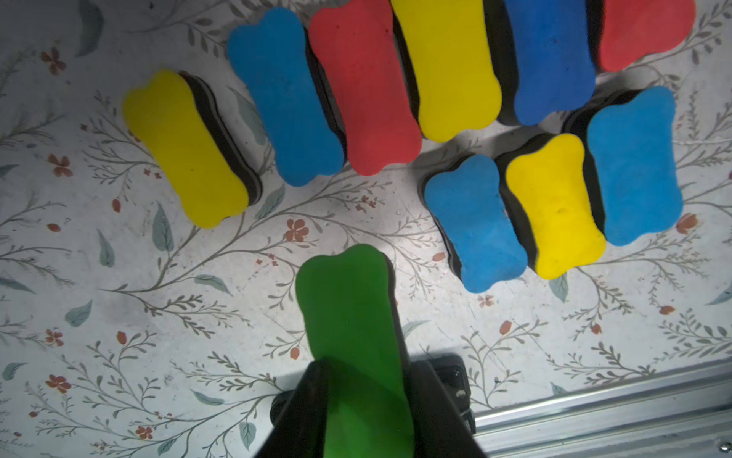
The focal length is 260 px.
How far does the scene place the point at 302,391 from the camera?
7.9cm

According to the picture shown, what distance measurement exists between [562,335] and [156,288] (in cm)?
28.5

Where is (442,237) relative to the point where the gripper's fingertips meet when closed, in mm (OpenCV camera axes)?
(47, -46, 65)

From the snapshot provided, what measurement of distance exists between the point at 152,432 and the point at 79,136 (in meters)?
0.232

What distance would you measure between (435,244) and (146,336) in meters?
0.221

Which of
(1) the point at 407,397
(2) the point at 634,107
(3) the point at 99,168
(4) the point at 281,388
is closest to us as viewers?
(1) the point at 407,397

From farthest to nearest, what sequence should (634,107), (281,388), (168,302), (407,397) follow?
1. (281,388)
2. (168,302)
3. (634,107)
4. (407,397)

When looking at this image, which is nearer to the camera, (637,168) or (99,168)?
(637,168)

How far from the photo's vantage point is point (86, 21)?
0.131 meters

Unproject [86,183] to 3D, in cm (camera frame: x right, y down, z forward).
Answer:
(-17.2, -2.6, 15.7)

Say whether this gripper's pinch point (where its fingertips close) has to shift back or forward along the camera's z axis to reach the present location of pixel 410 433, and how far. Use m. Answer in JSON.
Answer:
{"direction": "back", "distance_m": 0.019}

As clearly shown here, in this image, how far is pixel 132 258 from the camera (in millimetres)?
173

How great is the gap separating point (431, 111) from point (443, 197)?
39 millimetres

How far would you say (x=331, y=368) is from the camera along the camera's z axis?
0.269ft

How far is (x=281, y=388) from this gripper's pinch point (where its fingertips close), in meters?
0.144

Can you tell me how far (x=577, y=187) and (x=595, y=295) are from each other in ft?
0.284

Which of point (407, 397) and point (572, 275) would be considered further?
point (572, 275)

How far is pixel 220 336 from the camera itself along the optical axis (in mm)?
190

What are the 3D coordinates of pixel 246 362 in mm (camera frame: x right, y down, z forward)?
(-91, 95, 196)

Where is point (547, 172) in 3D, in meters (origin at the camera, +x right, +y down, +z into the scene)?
(0.088, -0.026, 0.124)

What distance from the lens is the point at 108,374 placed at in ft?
0.676

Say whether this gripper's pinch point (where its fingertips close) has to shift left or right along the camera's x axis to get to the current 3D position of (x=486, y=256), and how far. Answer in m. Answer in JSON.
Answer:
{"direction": "right", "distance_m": 0.066}

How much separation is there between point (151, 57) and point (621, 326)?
324mm

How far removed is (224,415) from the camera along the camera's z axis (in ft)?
0.706

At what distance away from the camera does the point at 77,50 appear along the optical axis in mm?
135

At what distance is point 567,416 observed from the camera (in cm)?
20.1
